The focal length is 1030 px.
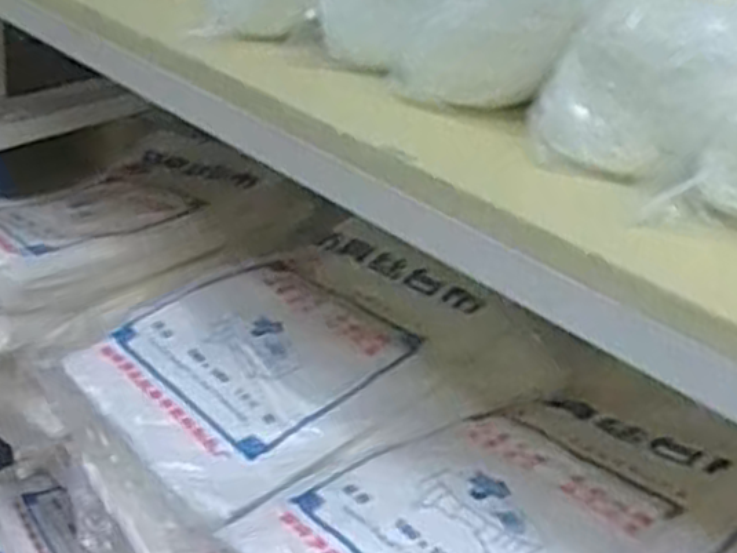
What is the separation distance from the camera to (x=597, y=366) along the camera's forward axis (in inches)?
31.44

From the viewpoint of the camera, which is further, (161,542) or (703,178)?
(161,542)

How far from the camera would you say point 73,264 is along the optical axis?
0.865 meters

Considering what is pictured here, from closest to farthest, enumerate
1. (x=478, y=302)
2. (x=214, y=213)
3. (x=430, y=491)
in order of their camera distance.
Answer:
(x=430, y=491), (x=478, y=302), (x=214, y=213)

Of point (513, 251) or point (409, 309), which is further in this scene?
point (409, 309)

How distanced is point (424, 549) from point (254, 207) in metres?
0.440

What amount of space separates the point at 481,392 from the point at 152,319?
0.268 m

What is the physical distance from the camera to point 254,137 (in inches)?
23.37

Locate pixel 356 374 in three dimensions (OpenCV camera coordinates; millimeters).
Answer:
(-11, 76, 806)

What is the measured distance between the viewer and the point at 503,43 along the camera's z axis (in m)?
0.543

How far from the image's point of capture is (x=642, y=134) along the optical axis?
50.3 centimetres

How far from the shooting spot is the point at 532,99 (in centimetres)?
54.3

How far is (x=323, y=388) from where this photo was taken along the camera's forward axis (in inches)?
31.05

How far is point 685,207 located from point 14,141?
0.706 meters

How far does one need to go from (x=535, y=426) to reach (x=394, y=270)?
0.656 ft

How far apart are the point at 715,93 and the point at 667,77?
2.2 cm

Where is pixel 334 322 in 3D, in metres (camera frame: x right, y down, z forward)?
(-0.029, 0.038, 0.853)

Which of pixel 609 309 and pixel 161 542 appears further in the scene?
pixel 161 542

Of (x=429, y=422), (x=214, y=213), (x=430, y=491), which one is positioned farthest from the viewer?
(x=214, y=213)

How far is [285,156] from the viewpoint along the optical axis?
0.582 m

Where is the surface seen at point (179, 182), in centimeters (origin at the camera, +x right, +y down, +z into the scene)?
(-19.1, -9.5, 102.4)

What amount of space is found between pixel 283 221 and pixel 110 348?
0.799ft

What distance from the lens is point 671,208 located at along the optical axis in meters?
0.487
